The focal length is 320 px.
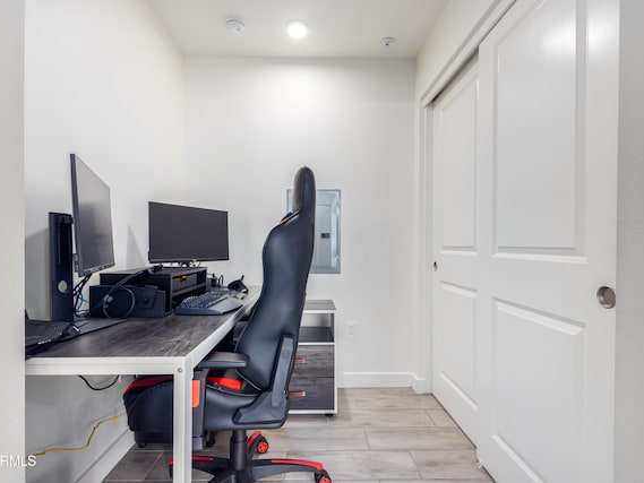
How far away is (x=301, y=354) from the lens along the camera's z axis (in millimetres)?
2018

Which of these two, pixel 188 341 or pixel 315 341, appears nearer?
pixel 188 341

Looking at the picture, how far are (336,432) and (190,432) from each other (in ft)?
4.04

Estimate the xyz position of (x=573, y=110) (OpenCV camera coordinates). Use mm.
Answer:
(834, -436, 1076)

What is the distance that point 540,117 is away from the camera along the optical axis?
122 centimetres

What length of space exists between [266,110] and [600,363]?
237cm

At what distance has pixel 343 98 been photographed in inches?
96.8

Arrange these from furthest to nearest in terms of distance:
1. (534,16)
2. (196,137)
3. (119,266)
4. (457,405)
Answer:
1. (196,137)
2. (457,405)
3. (119,266)
4. (534,16)

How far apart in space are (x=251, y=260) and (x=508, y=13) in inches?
80.5

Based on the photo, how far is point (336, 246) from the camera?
2467 millimetres

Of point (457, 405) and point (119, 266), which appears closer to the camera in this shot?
point (119, 266)

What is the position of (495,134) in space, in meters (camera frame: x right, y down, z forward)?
(0.80, -0.50, 1.50)

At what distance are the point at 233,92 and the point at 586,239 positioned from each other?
7.73 feet

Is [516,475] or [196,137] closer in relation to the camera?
[516,475]

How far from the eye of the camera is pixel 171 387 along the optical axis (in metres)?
1.07

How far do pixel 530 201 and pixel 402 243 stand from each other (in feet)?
4.09

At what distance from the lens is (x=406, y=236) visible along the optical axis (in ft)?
8.15

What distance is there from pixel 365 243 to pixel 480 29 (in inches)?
57.2

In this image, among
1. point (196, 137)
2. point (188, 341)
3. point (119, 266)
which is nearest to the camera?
point (188, 341)

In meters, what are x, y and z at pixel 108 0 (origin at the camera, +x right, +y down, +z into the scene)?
(-1.03, -1.15, 1.51)

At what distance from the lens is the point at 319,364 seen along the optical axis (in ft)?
6.62

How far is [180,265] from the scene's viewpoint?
6.23 feet

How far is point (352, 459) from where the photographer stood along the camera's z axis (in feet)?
5.28
